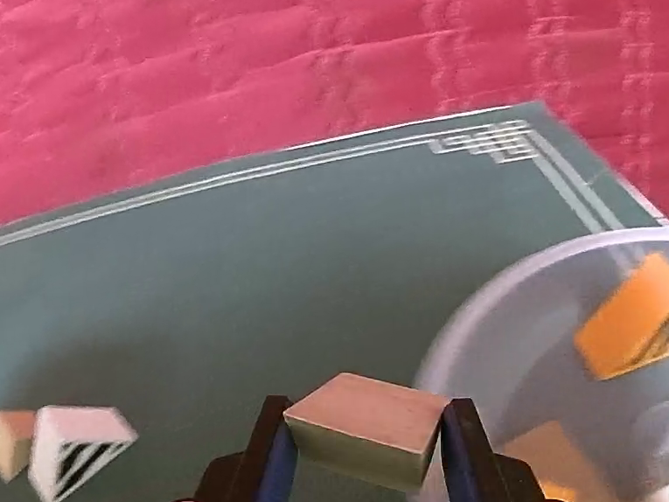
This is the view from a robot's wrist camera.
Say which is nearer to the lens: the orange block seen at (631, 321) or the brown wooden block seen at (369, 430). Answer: The brown wooden block
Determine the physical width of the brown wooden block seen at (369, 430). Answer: 3.2 centimeters
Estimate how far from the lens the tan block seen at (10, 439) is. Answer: 22.0 centimeters
